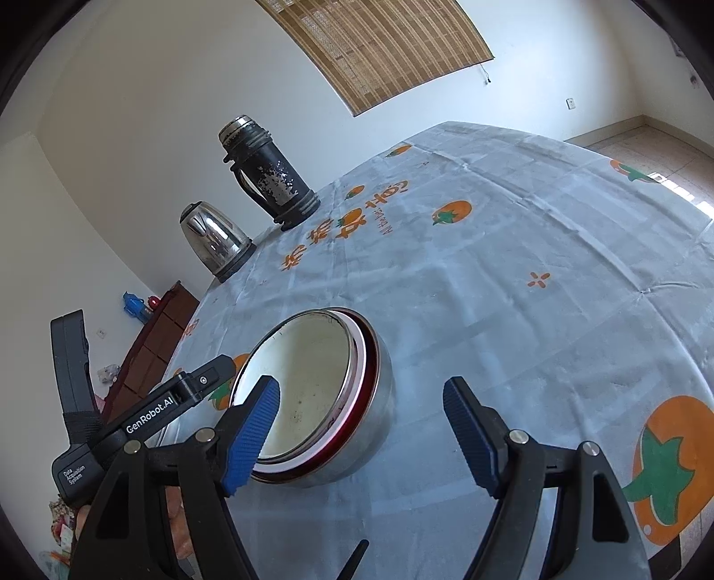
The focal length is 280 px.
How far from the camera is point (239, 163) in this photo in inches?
22.50

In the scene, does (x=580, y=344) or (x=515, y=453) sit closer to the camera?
(x=515, y=453)

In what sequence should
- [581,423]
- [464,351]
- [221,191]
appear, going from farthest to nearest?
[221,191] > [464,351] > [581,423]

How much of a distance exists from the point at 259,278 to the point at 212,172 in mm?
1749

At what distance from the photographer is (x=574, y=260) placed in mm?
171

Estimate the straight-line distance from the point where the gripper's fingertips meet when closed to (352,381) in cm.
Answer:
0.7

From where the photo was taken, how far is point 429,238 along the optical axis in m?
0.304

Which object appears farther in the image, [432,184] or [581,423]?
[432,184]

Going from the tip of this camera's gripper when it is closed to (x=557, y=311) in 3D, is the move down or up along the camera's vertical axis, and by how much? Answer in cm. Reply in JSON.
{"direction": "up", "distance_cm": 3.4}

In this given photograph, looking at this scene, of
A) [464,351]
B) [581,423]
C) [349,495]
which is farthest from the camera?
[464,351]

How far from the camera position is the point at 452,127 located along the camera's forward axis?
0.615 metres

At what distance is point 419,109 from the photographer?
1.495 metres

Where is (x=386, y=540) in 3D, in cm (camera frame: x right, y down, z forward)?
(1.6, 13.9, 11.9)

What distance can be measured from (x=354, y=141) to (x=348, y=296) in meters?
1.749

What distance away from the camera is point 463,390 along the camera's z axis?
96mm

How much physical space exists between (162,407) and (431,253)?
274 millimetres

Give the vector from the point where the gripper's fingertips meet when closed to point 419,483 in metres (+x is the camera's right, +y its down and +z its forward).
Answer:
(0.035, 0.069, 0.008)

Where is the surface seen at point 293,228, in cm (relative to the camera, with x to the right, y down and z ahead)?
(-17.0, -20.2, 67.2)

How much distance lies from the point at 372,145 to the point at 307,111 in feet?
1.701

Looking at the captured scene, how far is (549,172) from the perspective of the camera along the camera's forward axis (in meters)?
0.258

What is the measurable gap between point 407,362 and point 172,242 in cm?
259.9

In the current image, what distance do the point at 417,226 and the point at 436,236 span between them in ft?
0.156

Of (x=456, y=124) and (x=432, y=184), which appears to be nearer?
(x=432, y=184)

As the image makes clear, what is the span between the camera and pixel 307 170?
1764 millimetres

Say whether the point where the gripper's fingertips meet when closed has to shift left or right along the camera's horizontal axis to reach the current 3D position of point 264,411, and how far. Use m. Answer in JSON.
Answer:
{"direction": "left", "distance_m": 0.039}

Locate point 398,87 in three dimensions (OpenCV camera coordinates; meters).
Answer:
(0.265, -1.499, 1.415)

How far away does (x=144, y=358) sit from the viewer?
1651 millimetres
